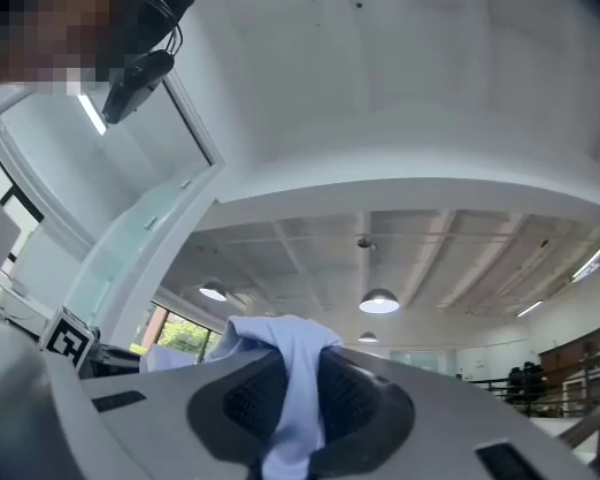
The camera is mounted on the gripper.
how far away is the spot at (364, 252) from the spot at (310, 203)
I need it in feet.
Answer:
8.9
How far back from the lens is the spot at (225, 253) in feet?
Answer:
13.1
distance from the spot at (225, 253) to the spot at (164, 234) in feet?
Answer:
11.3
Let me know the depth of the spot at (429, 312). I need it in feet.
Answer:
15.4
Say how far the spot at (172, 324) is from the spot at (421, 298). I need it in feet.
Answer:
25.7
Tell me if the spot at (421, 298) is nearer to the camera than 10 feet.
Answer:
No
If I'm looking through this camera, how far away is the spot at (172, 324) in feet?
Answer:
14.3
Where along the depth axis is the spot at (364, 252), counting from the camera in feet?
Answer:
11.1
